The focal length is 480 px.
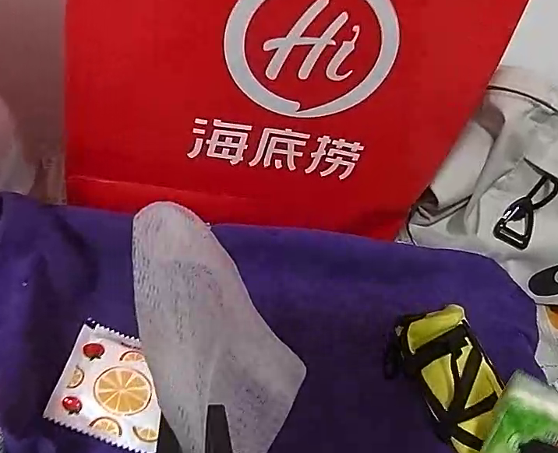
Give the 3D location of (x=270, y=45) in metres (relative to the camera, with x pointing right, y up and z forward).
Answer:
(-0.001, 0.084, 0.212)

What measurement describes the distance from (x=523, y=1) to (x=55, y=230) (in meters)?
0.280

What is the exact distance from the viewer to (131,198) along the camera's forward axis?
10.44 inches

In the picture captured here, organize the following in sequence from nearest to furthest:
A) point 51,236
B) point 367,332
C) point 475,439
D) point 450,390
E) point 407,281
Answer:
point 51,236 → point 475,439 → point 450,390 → point 367,332 → point 407,281

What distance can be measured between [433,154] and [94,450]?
251mm

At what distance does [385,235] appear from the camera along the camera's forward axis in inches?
12.98

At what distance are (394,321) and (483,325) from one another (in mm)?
74

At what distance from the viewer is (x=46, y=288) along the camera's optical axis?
219 millimetres

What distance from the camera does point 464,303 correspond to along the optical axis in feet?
1.104

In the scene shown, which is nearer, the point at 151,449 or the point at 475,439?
the point at 151,449

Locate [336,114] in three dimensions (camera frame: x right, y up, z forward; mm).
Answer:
(31, 59, 248)

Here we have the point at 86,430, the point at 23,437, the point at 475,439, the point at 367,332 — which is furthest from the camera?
the point at 367,332

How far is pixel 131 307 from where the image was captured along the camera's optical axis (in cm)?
25.5

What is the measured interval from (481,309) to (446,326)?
59 mm

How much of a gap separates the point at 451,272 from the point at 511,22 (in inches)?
7.18

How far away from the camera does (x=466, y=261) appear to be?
0.339 meters

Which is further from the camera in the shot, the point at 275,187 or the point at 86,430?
the point at 275,187

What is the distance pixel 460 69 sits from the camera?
24.0 centimetres

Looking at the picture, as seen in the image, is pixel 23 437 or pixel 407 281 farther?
pixel 407 281

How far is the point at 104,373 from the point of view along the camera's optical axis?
21.9 centimetres

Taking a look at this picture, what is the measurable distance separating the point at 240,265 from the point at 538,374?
228 millimetres

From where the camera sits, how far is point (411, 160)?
28.4cm

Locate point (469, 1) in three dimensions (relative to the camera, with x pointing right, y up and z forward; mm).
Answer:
(100, 115, 210)
